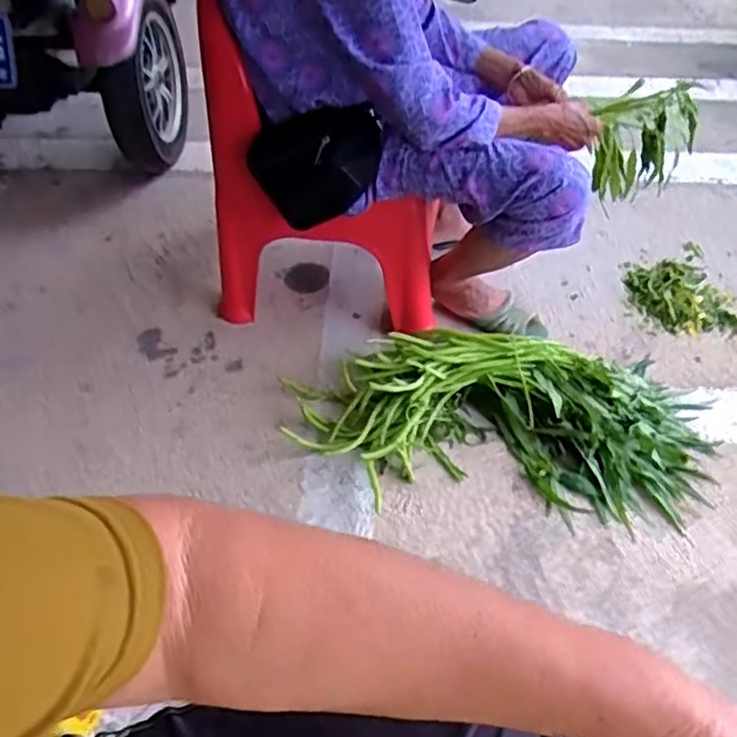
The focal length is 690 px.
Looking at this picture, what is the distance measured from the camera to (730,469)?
3.641ft

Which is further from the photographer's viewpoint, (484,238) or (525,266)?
(525,266)

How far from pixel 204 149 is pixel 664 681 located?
1.655 m

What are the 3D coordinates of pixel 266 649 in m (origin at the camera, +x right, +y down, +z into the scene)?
(-0.039, 0.108, 0.267)

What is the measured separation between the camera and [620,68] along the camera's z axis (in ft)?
6.957

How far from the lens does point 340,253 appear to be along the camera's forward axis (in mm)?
1439

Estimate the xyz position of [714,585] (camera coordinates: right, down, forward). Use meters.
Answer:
(0.489, 0.307, 0.965)

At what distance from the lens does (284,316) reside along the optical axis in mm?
1361

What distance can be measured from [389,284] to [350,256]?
239mm

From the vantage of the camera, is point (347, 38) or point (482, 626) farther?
point (347, 38)

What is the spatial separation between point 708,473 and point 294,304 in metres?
0.812

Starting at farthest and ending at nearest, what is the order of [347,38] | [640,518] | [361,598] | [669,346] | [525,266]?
1. [525,266]
2. [669,346]
3. [640,518]
4. [347,38]
5. [361,598]

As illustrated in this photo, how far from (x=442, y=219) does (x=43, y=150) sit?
1.082 m

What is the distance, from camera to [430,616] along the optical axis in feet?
0.871

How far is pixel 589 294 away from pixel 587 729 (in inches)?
48.70

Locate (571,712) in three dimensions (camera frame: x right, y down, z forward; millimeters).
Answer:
(77, 130, 260)

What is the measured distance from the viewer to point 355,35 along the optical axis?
3.030 feet

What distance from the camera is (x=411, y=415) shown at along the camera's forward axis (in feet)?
3.652

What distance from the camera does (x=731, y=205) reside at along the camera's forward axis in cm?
163.0

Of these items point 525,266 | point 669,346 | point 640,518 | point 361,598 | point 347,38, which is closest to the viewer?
point 361,598

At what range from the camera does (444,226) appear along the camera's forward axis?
1.440m

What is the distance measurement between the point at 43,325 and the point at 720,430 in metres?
1.269

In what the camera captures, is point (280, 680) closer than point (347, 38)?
Yes
